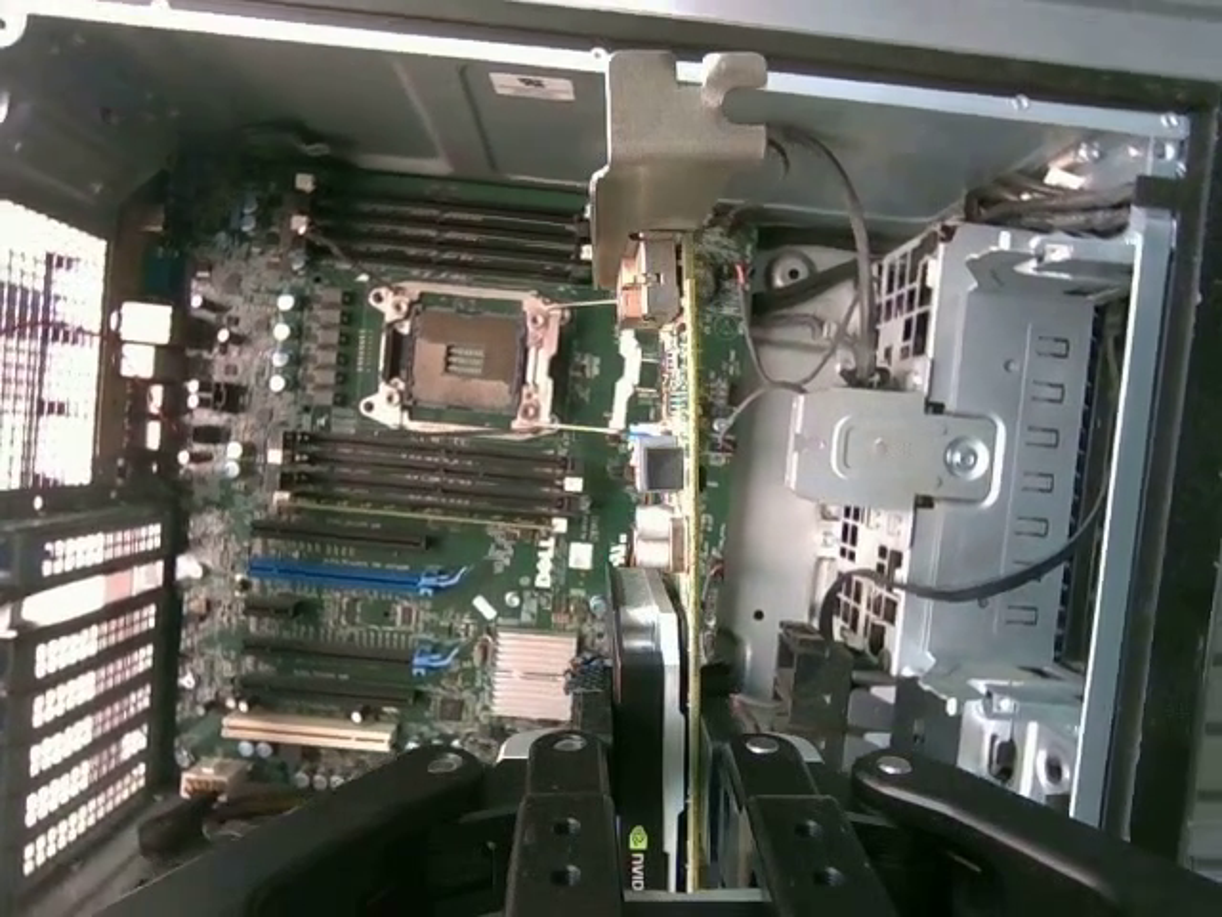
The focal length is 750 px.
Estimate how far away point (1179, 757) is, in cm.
25.4
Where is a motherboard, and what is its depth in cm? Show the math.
Pixel: (440, 434)
Endpoints: (179, 470), (728, 498)
Size in the image = √((728 − 179)² + (498 − 470)²) = 550 px
True size ≈ 28.5 cm
Distance = focal length × true size / size in the image = 750 × 28.5 / 550 = 38.9 cm
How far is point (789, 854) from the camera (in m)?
0.079
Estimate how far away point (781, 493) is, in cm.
41.0
